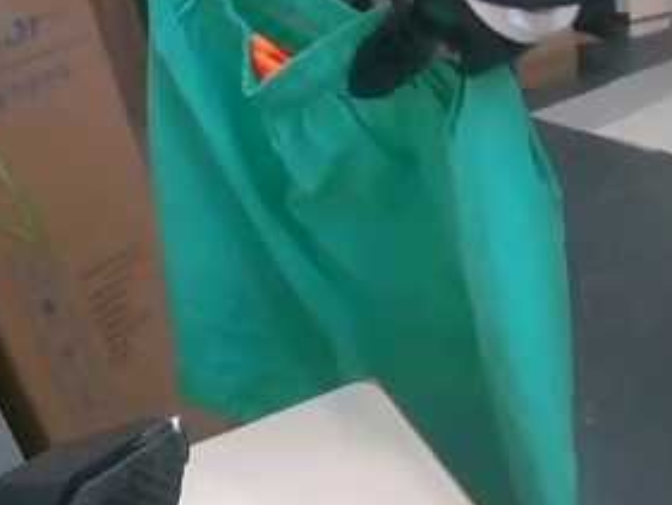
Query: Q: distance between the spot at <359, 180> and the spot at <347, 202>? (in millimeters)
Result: 18 millimeters.
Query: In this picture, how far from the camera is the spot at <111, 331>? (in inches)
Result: 43.9 inches.
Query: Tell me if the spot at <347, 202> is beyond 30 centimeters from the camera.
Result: Yes.
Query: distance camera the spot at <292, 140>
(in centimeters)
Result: 52.9 centimeters.
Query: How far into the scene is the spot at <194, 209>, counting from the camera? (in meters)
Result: 0.590 meters.
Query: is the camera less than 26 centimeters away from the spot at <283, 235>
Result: No.
